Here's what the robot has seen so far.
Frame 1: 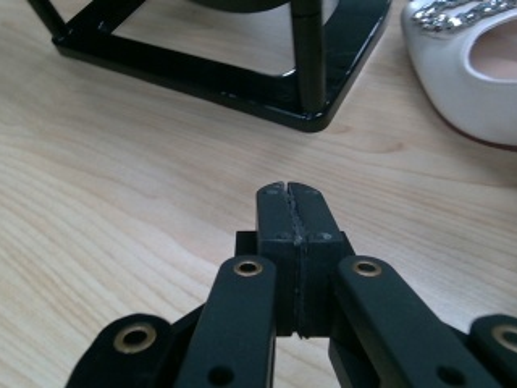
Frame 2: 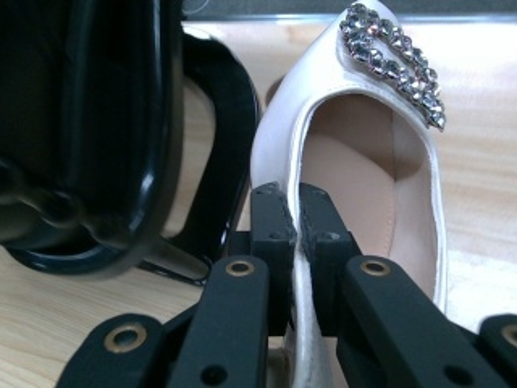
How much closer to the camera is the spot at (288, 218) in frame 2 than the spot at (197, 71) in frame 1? 6 inches.
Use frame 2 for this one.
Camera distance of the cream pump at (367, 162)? 7 inches.
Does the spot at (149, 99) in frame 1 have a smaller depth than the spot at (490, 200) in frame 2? No.
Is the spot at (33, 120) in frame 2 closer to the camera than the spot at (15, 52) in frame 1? Yes.
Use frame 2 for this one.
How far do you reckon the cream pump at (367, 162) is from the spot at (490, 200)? 5 inches.
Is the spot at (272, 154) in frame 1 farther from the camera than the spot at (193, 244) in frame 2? No.
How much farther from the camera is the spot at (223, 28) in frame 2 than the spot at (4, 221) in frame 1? 5 inches.
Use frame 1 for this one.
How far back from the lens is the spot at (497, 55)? 8 inches.
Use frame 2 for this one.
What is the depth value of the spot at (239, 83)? 12 inches.
